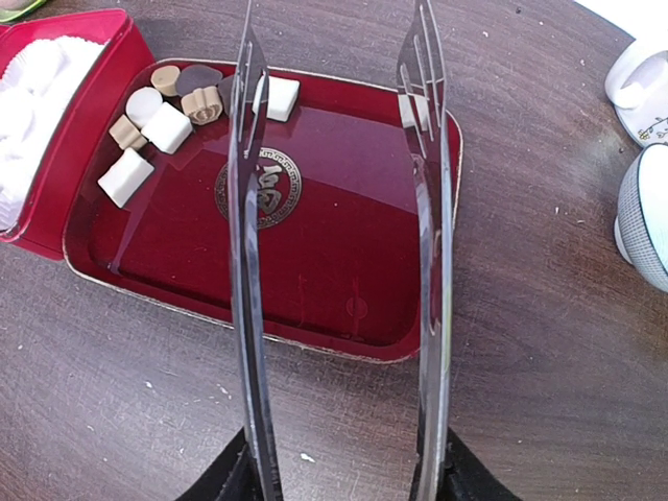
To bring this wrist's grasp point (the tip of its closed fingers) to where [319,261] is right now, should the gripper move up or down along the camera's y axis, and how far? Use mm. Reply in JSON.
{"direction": "up", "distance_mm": 47}

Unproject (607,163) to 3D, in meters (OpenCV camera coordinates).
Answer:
(0.230, -0.072, 0.237)

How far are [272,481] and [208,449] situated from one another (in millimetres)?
141

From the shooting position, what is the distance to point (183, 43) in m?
0.247

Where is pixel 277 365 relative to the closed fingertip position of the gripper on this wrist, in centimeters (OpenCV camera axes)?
(-3.7, 1.2, 10.0)

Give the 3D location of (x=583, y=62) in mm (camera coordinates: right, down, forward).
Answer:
(250, -190, 267)

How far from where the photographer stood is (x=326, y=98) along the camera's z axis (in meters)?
0.228

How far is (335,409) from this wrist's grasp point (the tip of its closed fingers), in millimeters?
102

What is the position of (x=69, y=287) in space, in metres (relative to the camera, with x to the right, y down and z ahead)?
(-0.187, 0.027, 0.196)

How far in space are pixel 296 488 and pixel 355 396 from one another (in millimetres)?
68

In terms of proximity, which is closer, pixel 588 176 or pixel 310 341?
pixel 310 341

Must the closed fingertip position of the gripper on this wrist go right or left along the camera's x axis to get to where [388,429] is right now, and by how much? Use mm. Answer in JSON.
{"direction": "right", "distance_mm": 27}

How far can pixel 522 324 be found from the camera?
20.3 centimetres

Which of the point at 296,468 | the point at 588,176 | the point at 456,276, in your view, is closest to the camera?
the point at 296,468

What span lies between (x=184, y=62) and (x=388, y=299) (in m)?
0.220

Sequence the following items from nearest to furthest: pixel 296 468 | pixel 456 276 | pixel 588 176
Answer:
pixel 296 468 < pixel 456 276 < pixel 588 176

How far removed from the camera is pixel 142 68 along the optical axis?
0.720 ft

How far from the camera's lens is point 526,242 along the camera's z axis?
21.6 cm

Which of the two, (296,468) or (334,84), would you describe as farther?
(334,84)

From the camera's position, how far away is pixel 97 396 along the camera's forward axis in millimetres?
180

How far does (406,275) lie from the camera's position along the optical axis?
0.206 meters

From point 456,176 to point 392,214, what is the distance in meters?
0.045

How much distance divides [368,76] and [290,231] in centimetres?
13.2

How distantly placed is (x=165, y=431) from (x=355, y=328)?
0.134m

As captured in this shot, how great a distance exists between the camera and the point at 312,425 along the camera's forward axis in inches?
7.26

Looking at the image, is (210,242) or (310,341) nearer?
(310,341)

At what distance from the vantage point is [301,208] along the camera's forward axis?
213 millimetres
